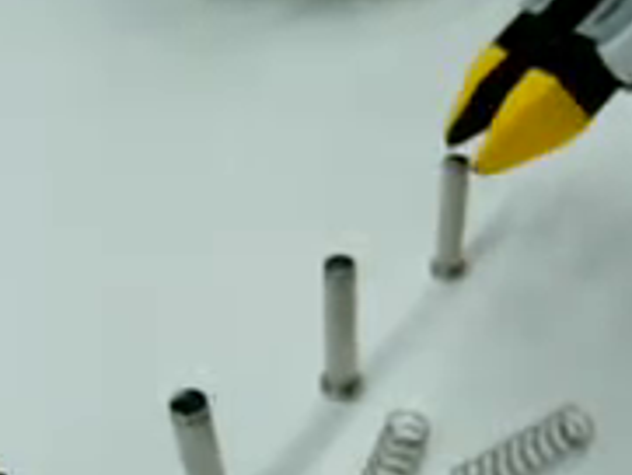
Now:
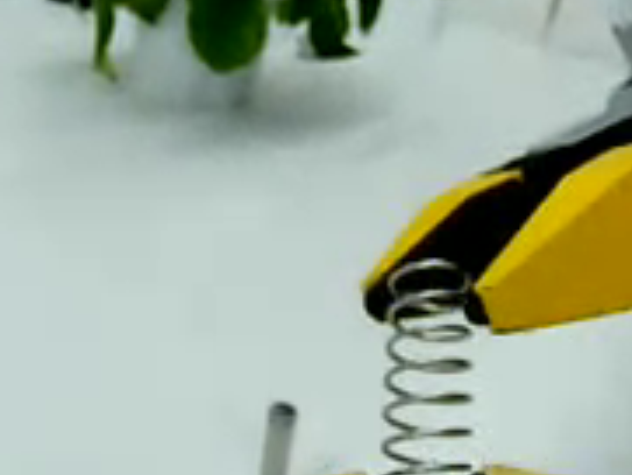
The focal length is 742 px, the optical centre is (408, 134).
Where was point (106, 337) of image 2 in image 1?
[264, 162]
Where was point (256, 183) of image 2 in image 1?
[372, 34]
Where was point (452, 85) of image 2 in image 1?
out of view
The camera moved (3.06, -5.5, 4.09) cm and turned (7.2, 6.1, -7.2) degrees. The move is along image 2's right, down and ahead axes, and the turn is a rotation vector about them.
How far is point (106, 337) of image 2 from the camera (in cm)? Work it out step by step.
Match in image 1: (264, 162)
Lens distortion: too large to triangulate
Estimated depth ≈ 36.8 cm
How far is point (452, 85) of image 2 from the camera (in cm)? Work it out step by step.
Match in image 1: out of view, so can't triangulate
Estimated depth ≈ 102.8 cm
